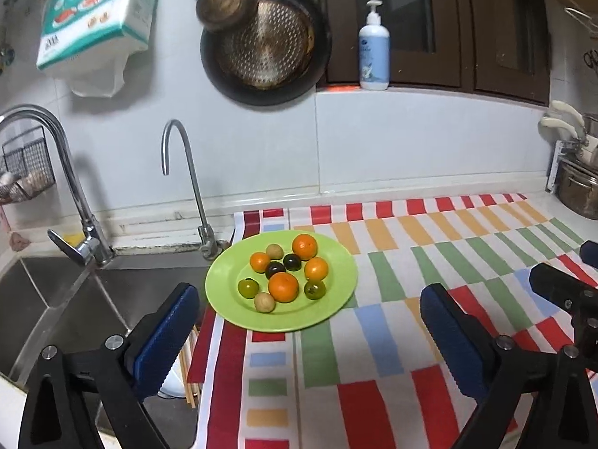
How wide should I open the fingers to get around the orange at [281, 284]? Give it in cm.
3.9
How far is the green plate at [230, 268] away from the orange at [281, 284]? Give it in cm.
11.2
I'd like the distance from the camera to the green plate at [230, 268]. Give it in cm.
40.4
